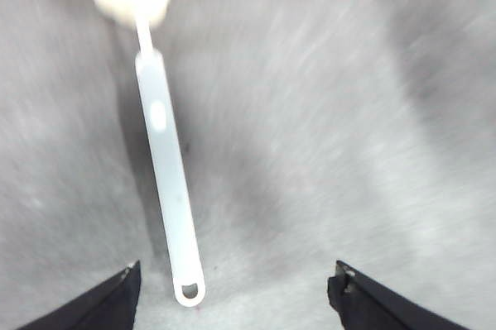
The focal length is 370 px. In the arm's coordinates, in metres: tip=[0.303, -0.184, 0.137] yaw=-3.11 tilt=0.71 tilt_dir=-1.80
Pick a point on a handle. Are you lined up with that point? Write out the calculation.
Handle: at (169, 181)
Spot straight below the gripper: (197, 297)
Error right in the picture ~ -0.023 m
Error up in the picture ~ 0.074 m
Picture right, in the arm's axes = (cos(yaw), sin(yaw)) = (cos(-3.11), sin(-3.11)) = (-1.000, -0.032)
Picture up, in the arm's axes = (-sin(yaw), cos(yaw)) = (0.032, -1.000)
Move = error right * picture right + error up * picture up = -0.023 * (-1.000, -0.032) + 0.074 * (0.032, -1.000) = (0.025, -0.073) m
Target = tip + move = (0.303, -0.184) + (0.025, -0.073) = (0.328, -0.257) m
Length of the move = sqrt(0.025**2 + (-0.073)**2) = 0.077 m
Lined up (within 0.02 m)? 0.077 >= 0.02, so no
